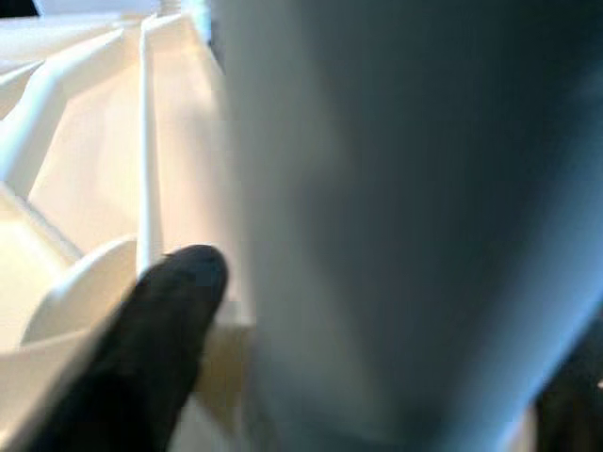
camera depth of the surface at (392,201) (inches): 2.5
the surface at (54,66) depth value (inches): 10.2
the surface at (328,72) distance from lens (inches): 3.0
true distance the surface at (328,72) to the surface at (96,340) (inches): 2.6
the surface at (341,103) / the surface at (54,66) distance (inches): 10.7
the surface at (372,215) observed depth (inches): 2.6
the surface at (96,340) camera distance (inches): 2.4
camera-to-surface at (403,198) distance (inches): 2.4
